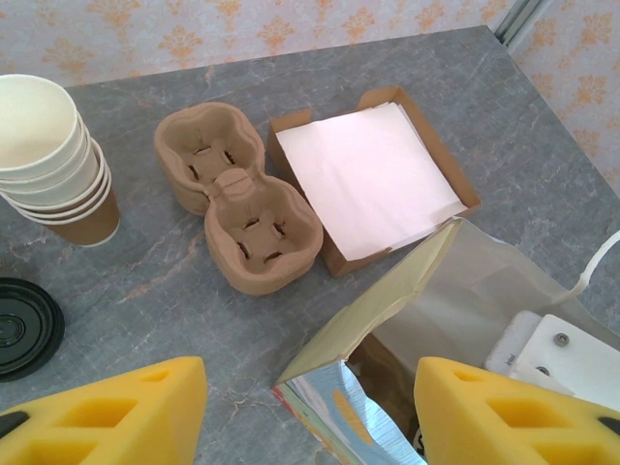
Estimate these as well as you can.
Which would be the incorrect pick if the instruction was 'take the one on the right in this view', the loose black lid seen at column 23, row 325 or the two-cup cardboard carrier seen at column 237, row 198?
the loose black lid
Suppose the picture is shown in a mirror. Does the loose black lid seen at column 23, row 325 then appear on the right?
yes
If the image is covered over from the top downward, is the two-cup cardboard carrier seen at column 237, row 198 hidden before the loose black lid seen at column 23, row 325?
yes
